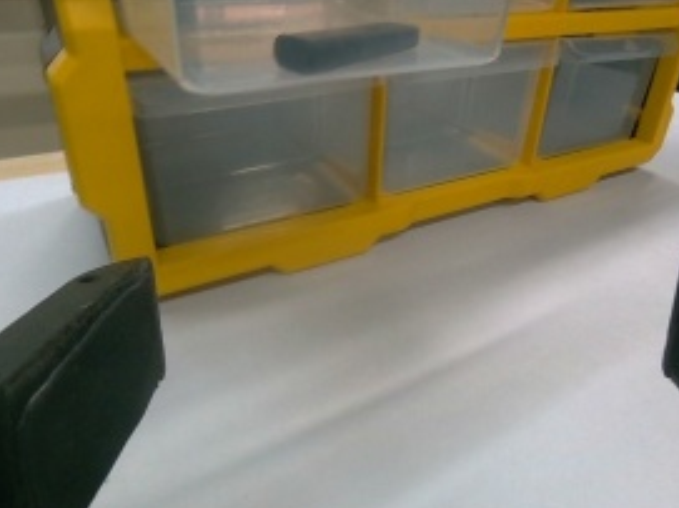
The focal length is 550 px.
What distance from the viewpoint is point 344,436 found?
0.650 feet

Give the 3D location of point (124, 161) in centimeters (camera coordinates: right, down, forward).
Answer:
(-8.3, -3.6, 21.3)

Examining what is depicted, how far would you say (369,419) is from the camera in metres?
0.205

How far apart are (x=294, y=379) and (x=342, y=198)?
110 mm

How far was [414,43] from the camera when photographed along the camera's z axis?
0.181m

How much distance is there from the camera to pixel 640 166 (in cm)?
42.2

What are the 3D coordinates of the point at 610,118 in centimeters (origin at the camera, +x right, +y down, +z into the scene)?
(19.6, -9.8, 38.2)

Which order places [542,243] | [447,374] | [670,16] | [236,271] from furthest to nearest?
[670,16]
[542,243]
[236,271]
[447,374]

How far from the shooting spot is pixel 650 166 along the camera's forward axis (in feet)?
1.388

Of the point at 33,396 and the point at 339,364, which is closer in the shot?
the point at 33,396

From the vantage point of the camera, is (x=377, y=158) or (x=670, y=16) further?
(x=670, y=16)

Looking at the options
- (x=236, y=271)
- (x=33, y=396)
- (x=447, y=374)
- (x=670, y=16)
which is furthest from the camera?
(x=670, y=16)

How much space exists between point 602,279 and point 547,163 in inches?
3.90

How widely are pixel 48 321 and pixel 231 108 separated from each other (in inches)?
7.10

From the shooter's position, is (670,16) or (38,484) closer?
(38,484)

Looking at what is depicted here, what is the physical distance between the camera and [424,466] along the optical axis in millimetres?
189

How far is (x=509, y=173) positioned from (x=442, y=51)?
0.178 metres

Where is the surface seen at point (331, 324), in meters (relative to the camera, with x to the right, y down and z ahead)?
(-0.003, 0.032, 0.250)

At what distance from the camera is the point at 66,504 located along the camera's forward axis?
6.8 cm

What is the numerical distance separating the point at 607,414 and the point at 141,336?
190mm

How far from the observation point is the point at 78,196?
8.52 inches

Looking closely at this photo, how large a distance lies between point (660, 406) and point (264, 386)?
159mm

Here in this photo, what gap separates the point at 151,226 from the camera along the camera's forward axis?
0.246 metres
